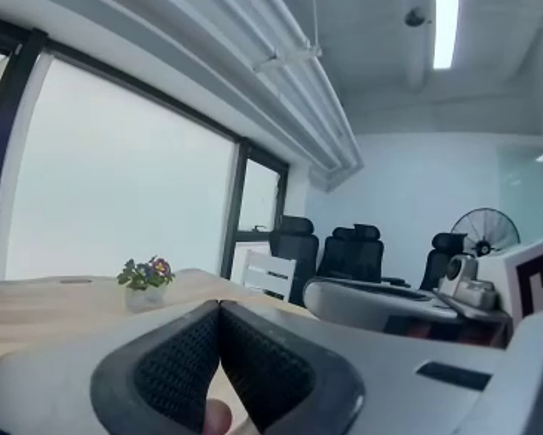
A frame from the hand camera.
<question>I'm trying to figure out if pixel x=230, y=178 or pixel x=103, y=112 is closer to the camera. Which?</question>
<answer>The closer one is pixel x=103, y=112.</answer>
<question>Depth estimate for pixel x=120, y=251, please. Roughly is fine.</question>
<answer>Depth: 112 cm.</answer>
<question>In this picture, how far from the camera is pixel x=169, y=140? Roughly is fine.</question>
<answer>I'd estimate 131 cm.</answer>
<question>What depth does the camera see pixel x=370, y=98 at? Roughly is fine.</question>
<answer>About 322 cm.</answer>
<question>Pixel x=190, y=177 is how far from the camera? Roughly is fine.</question>
<answer>Its depth is about 151 cm.</answer>
<question>Give the 3D distance separating pixel x=103, y=112 and pixel x=230, y=178. Roughly is fine.</question>
<answer>About 115 cm apart.</answer>
<question>How far into the scene is pixel x=339, y=110, counting from the camera? Roughly is fine.</question>
<answer>Somewhere near 169 cm.</answer>
